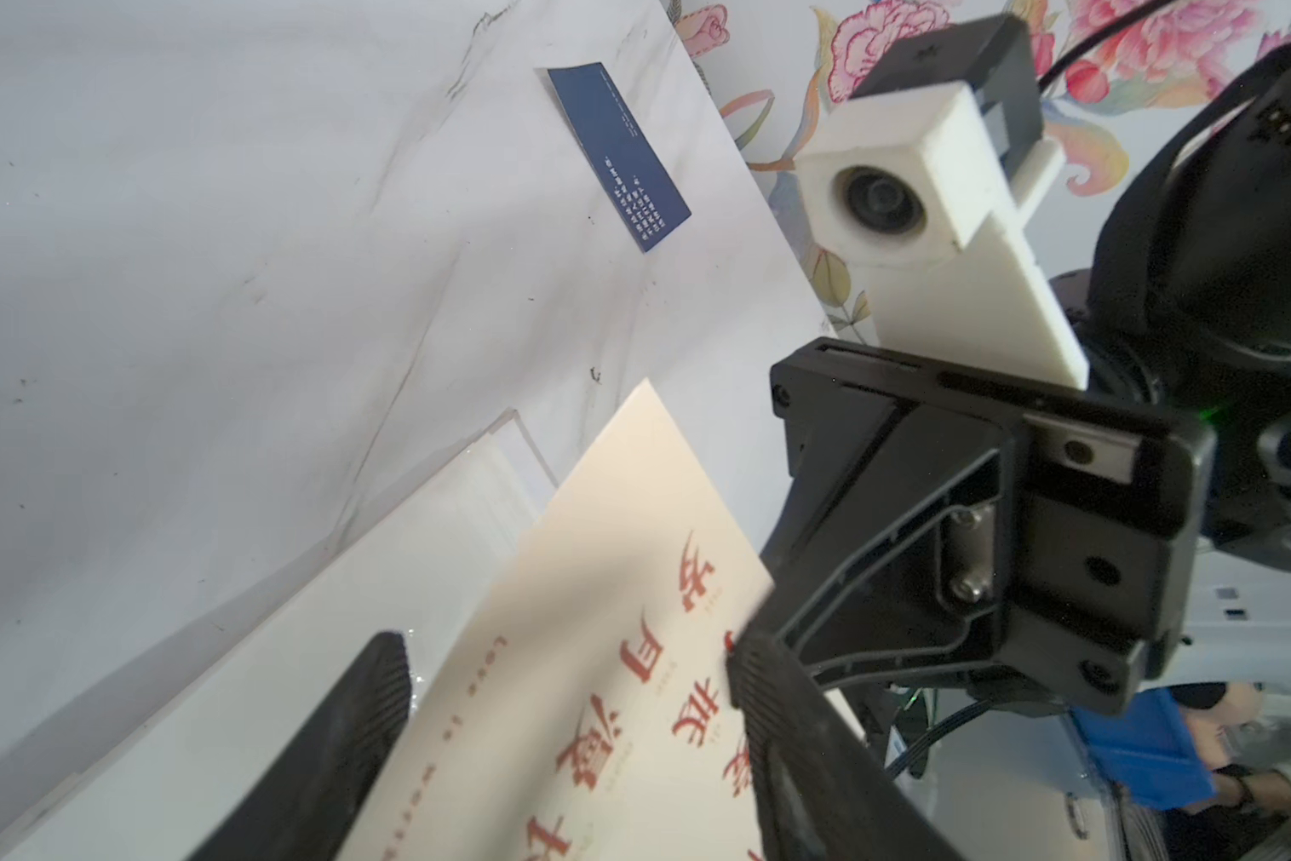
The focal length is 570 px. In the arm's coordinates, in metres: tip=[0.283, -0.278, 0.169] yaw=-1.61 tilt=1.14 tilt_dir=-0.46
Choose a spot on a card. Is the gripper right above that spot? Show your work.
Card: at (578, 686)
Where the gripper would land: (590, 670)
Error right in the image ~ -0.002 m
Error up in the image ~ -0.002 m
Image right, in the arm's axes = (cos(yaw), sin(yaw)) = (cos(-1.61), sin(-1.61)) = (-0.039, -0.999)
Image up, in the arm's axes = (-sin(yaw), cos(yaw)) = (0.999, -0.039)
Move = error right * image right + error up * image up = -0.002 * (-0.039, -0.999) + (-0.002) * (0.999, -0.039) = (-0.002, 0.002) m
New position = tip + move = (0.283, -0.278) + (-0.002, 0.002) = (0.281, -0.276) m
Distance to move = sqrt((-0.002)**2 + 0.002**2) = 0.003 m
Lined up (within 0.02 m)? 0.003 < 0.02, so yes
